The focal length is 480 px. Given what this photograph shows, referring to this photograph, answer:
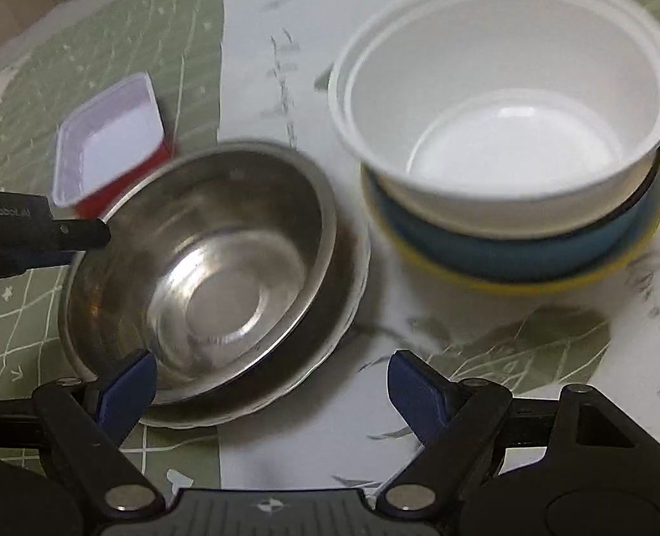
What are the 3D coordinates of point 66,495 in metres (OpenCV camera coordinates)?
(-0.034, 0.031, 0.051)

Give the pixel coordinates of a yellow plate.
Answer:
(584, 281)

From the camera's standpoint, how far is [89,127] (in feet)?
1.499

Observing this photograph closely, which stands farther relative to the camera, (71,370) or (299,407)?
(71,370)

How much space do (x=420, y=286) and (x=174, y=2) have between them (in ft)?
2.320

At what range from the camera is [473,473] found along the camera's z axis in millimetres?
69

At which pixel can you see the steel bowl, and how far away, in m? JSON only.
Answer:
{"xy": [212, 274], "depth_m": 0.287}

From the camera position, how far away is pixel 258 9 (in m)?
0.543

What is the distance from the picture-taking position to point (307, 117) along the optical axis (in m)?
0.363

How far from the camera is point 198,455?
22.3 cm

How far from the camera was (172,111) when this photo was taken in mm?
441

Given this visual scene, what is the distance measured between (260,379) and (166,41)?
558 mm

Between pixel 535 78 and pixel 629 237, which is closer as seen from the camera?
pixel 629 237

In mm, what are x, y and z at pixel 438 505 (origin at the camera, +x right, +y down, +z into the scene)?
(15, 31, 57)

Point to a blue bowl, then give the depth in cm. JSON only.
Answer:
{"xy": [520, 249], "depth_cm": 16.5}

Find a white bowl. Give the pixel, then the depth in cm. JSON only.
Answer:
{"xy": [507, 115], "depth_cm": 23.0}

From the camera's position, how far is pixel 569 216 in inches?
5.94

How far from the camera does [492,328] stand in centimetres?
21.6

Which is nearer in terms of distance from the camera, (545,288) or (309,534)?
(309,534)

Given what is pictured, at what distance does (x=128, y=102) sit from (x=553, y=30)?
0.426 meters

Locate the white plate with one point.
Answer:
[329,351]
